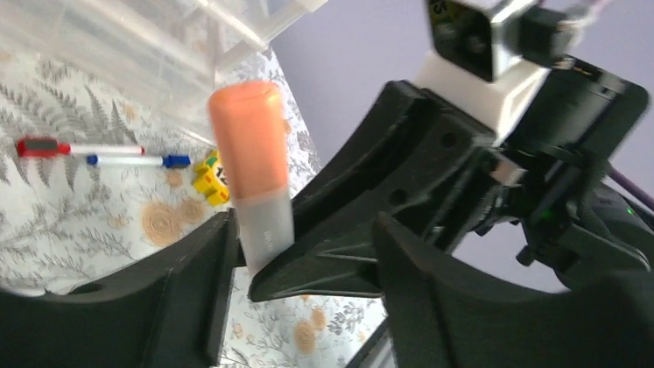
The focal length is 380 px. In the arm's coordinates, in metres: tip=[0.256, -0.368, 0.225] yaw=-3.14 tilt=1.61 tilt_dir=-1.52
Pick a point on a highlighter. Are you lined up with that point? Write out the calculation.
Highlighter: at (246, 120)
Where the gripper would land if lowered straight down: (277, 228)
Error right in the picture ≈ -0.045 m
Error up in the picture ≈ 0.006 m
Picture right, in the arm's axes = (cos(yaw), sin(yaw)) = (cos(-3.14), sin(-3.14)) = (-1.000, -0.002)
Picture up, in the arm's axes = (-sin(yaw), cos(yaw)) = (0.002, -1.000)
Move = error right · picture right + error up · picture up = -0.045 · (-1.000, -0.002) + 0.006 · (0.002, -1.000) = (0.045, -0.006) m
Goal = tip + move = (0.256, -0.368) + (0.045, -0.006) = (0.301, -0.374) m
Length of the move = √(0.045² + (-0.006)²) = 0.045 m
Lined up (within 0.02 m)? 0.045 ≥ 0.02, so no
